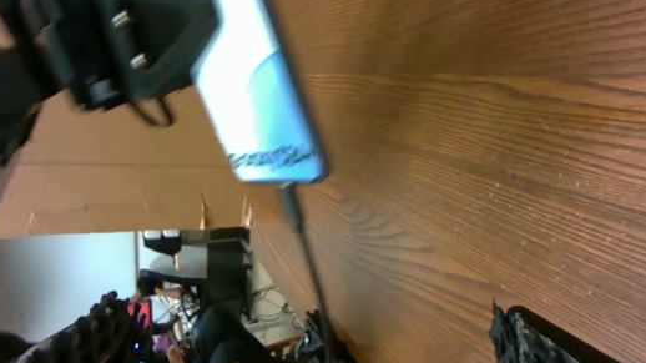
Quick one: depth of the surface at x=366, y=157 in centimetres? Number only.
50.3
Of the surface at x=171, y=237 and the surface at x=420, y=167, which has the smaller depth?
surface at x=420, y=167
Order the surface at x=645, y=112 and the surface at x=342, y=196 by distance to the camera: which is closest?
surface at x=645, y=112
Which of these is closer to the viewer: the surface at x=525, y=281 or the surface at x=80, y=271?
surface at x=525, y=281
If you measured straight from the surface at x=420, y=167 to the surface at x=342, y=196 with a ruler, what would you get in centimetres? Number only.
17.3
